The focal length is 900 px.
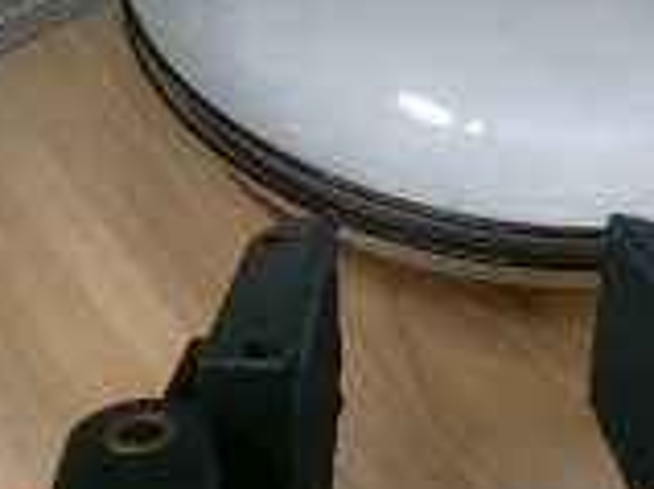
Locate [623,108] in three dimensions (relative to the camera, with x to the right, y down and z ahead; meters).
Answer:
(0.062, -0.028, 0.182)

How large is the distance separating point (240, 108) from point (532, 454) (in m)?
0.08

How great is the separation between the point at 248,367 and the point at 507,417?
0.09 meters

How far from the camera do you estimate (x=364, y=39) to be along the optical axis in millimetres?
201

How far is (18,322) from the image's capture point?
7.00 inches

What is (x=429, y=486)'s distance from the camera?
151mm

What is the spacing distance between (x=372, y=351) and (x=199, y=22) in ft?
0.26

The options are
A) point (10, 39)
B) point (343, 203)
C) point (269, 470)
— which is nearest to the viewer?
point (269, 470)

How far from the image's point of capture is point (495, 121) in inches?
7.25

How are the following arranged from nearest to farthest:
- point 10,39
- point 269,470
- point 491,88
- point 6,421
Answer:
point 269,470, point 6,421, point 491,88, point 10,39

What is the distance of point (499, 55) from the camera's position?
0.20 metres

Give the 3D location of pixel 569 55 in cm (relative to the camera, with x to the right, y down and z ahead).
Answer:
(5.4, -4.2, 19.4)

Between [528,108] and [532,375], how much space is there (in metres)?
0.06

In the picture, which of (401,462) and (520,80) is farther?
(520,80)

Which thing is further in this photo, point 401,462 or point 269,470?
point 401,462

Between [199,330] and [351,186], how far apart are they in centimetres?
5.2

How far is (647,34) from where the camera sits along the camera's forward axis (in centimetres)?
19.5

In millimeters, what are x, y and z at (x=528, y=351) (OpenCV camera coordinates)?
(38, 20, 164)

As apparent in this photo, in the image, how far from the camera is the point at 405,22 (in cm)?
20.4

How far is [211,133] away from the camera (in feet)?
0.51

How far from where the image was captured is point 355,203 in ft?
0.46

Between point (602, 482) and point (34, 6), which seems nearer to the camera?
point (602, 482)

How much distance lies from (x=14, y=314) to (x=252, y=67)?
0.07 metres
